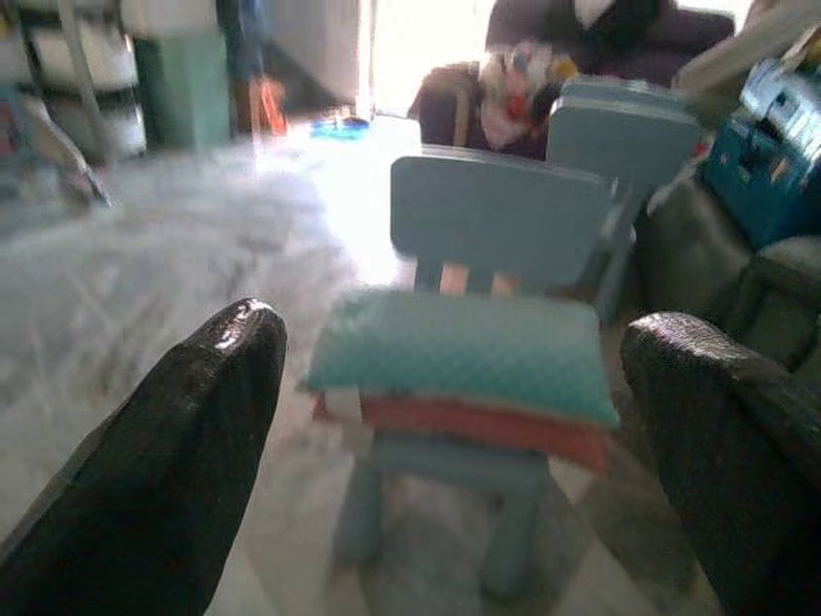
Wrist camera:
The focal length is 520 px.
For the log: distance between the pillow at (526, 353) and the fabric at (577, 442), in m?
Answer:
I'd say 0.149 meters.
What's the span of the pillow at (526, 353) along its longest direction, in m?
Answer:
Approximately 0.413 meters.
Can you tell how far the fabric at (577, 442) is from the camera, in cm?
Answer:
Its depth is about 74.6 centimeters.
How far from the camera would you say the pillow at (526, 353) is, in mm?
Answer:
It's about 738 millimeters away.
